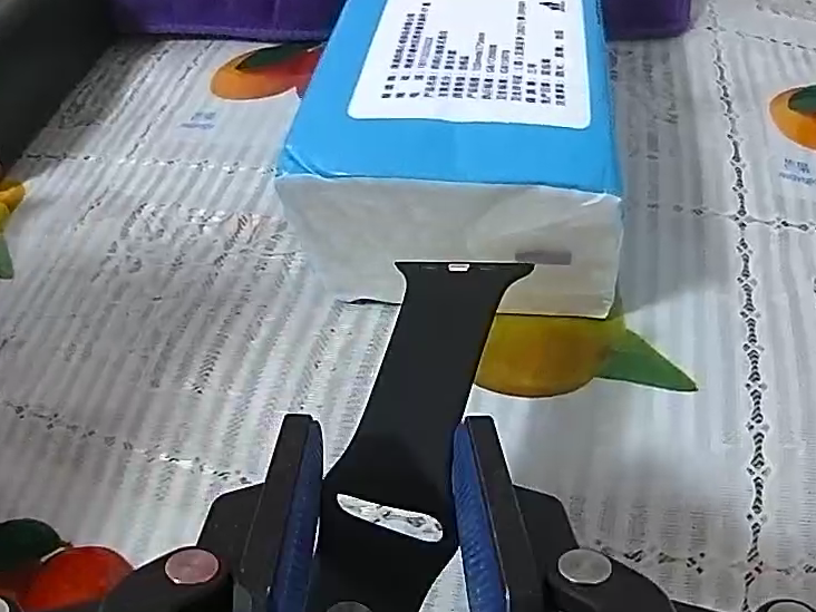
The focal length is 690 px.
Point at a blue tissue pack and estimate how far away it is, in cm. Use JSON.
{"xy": [457, 114], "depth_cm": 17.5}
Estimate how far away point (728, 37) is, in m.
0.280
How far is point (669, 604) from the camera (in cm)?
6.7
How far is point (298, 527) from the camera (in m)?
0.088
